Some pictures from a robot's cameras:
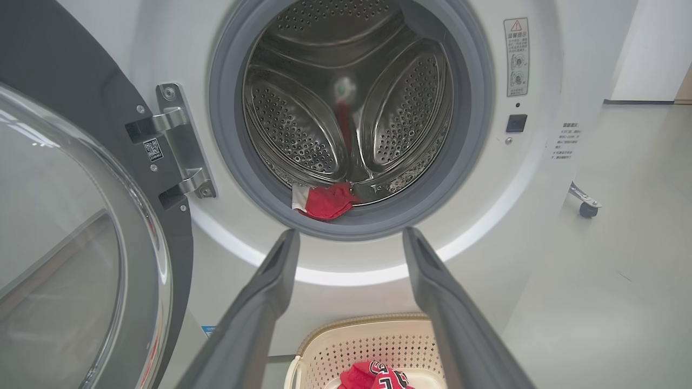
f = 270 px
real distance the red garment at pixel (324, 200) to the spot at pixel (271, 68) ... 18.3 centimeters
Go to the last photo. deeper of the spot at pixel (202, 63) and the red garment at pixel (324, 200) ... the red garment at pixel (324, 200)
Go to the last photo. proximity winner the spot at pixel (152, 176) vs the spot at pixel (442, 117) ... the spot at pixel (152, 176)
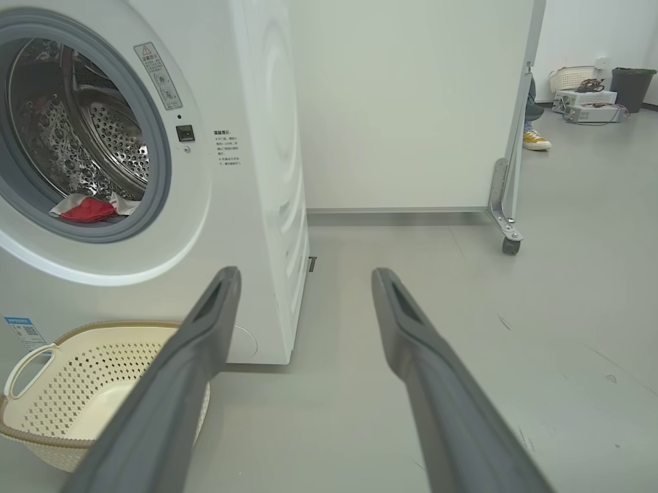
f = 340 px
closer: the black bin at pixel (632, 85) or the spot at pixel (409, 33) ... the spot at pixel (409, 33)
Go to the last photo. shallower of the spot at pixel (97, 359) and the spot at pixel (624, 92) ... the spot at pixel (97, 359)
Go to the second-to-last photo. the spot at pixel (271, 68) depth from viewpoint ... 33.1 centimeters
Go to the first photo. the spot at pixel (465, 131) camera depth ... 32.4 centimeters
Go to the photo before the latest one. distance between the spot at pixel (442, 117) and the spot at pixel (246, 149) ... 25.1 centimeters
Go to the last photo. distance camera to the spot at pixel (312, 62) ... 96.8 centimeters
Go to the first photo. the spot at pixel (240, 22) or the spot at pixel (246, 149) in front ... the spot at pixel (240, 22)
